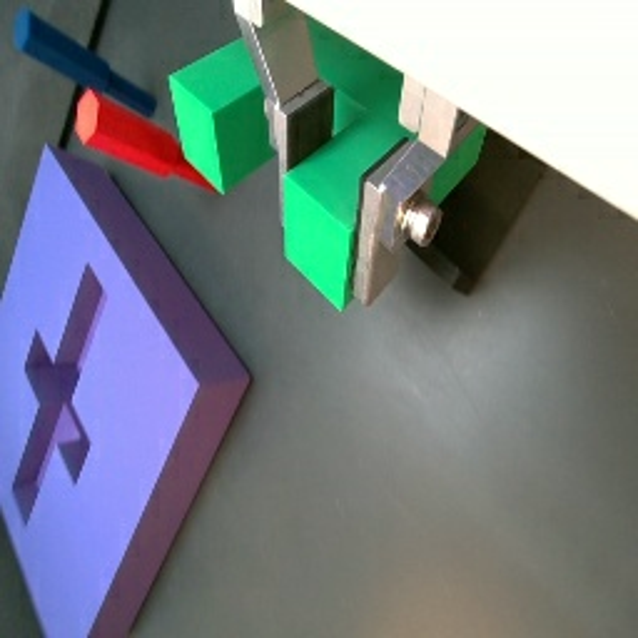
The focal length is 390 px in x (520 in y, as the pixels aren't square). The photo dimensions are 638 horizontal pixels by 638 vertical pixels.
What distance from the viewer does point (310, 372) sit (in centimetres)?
25.5

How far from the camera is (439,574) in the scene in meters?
0.213

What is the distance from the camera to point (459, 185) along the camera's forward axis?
205mm

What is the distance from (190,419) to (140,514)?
0.064 m

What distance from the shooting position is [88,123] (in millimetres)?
213

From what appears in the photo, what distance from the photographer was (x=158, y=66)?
337 millimetres

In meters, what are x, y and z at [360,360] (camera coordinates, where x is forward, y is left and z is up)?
(0.239, -0.030, -0.018)

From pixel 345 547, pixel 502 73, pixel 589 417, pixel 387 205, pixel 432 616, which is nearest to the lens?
pixel 502 73

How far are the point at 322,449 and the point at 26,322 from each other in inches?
10.85

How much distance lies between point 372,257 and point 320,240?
2.3 centimetres

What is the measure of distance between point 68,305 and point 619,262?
1.162 ft

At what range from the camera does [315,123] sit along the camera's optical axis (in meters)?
0.144

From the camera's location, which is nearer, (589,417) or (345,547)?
(589,417)

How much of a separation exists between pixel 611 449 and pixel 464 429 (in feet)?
0.208

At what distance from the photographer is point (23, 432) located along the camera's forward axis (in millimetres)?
334

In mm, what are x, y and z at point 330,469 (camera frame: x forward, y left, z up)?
(247, -12, -70)

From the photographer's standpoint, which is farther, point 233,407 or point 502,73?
point 233,407

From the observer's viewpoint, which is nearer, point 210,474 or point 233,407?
point 233,407

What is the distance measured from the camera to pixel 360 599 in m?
0.235

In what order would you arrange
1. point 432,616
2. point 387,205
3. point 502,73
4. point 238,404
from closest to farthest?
1. point 502,73
2. point 387,205
3. point 432,616
4. point 238,404

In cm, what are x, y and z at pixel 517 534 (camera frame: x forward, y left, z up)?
(19.4, -10.3, -8.0)

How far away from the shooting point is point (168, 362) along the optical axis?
0.804 feet

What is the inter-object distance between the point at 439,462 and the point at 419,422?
0.019m
